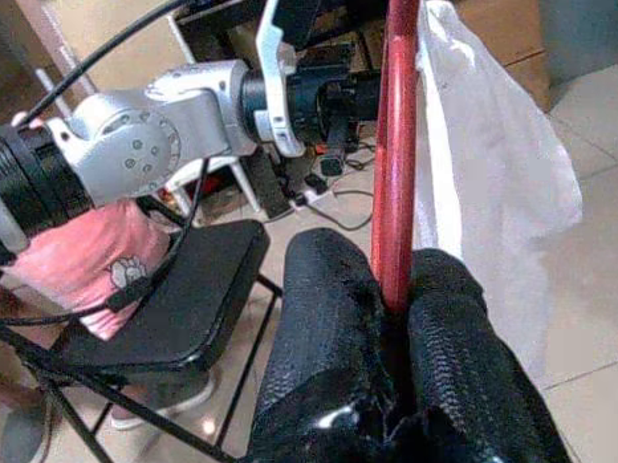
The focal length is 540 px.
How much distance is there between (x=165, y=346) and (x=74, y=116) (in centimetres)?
64.6

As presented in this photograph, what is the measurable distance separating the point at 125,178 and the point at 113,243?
0.67m

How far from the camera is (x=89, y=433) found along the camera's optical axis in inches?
41.66

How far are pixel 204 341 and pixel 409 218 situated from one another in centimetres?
86.0

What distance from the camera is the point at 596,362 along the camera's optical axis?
95.3cm

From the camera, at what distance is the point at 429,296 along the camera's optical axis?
76mm

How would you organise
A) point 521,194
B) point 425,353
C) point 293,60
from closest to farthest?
point 425,353 → point 521,194 → point 293,60

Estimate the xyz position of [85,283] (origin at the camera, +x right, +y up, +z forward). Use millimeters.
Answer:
(-382, -88, 945)

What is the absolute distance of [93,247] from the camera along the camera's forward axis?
94.5cm

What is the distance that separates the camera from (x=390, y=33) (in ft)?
0.29

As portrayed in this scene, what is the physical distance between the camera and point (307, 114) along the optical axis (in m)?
0.35

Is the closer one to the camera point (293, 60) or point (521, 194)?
point (521, 194)

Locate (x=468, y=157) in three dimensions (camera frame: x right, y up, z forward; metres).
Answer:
(0.055, 0.025, 0.179)

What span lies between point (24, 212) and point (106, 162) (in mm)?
54

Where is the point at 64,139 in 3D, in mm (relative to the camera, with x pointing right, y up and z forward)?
(-142, 54, 320)

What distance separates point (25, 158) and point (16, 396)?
49.59 inches

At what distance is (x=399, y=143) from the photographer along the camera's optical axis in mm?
79

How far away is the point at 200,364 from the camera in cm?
89.2

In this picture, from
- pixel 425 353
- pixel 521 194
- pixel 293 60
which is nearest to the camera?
pixel 425 353

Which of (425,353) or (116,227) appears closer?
(425,353)

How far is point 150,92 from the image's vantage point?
0.35m

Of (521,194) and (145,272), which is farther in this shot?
(145,272)

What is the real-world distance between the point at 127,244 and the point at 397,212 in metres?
0.96
